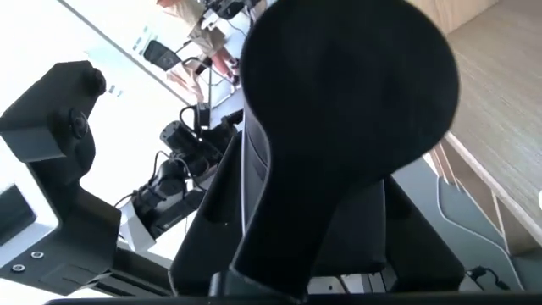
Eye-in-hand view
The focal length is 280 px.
Prompt: What is the depth value of the spot at (73, 229)?
[1] 66.1 centimeters
[2] 38.5 centimeters
[3] 113.7 centimeters
[4] 22.4 centimeters
Response: 4

Prompt: Tell me which of the spot at (477, 256) and the spot at (81, 206) is more distant from the lens.
[1] the spot at (477, 256)
[2] the spot at (81, 206)
Response: 1

Prompt: Which is nearer in depth, the spot at (108, 231) or the spot at (482, 108)?
[1] the spot at (108, 231)
[2] the spot at (482, 108)
Response: 1

Prompt: the depth at the spot at (163, 212)?
[1] 91.8 centimeters
[2] 65.4 centimeters
Response: 2

Prompt: Depth estimate for the spot at (464, 36), please.
[1] 70.0 centimeters
[2] 127.2 centimeters
[3] 231.2 centimeters
Response: 1

